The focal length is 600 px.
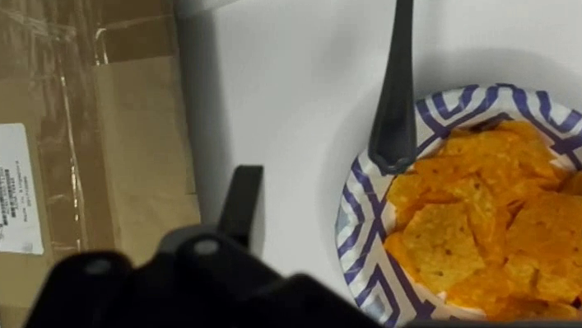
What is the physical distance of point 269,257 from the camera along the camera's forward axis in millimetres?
370

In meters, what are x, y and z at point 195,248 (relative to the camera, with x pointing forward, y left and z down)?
(0.116, 0.018, 0.016)

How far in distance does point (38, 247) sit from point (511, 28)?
0.943 feet

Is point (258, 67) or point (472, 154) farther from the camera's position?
point (258, 67)

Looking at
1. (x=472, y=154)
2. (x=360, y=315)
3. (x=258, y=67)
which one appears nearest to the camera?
(x=360, y=315)

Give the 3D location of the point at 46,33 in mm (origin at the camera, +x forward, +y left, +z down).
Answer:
(317, 128, -69)

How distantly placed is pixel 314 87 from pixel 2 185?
19.2 cm

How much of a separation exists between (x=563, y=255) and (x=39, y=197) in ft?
0.91

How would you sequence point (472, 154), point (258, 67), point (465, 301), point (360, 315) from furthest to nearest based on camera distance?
point (258, 67)
point (465, 301)
point (472, 154)
point (360, 315)

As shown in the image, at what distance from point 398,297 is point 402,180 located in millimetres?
62

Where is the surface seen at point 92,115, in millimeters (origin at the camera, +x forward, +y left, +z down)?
(313, 102, -25)

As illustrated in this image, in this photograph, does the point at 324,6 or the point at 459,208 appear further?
the point at 324,6

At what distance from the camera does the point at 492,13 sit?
0.30 metres

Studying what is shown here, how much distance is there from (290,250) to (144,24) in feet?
0.51

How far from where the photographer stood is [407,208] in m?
0.33

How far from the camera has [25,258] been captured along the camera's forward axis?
0.36 metres

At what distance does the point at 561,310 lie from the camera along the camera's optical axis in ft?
0.97

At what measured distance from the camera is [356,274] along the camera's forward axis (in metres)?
0.32

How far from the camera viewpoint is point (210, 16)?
0.35 meters

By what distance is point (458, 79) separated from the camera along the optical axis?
313 millimetres

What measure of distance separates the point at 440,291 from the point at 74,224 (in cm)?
20.0

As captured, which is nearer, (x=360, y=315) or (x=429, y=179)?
(x=360, y=315)

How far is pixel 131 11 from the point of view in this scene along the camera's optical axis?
302 mm
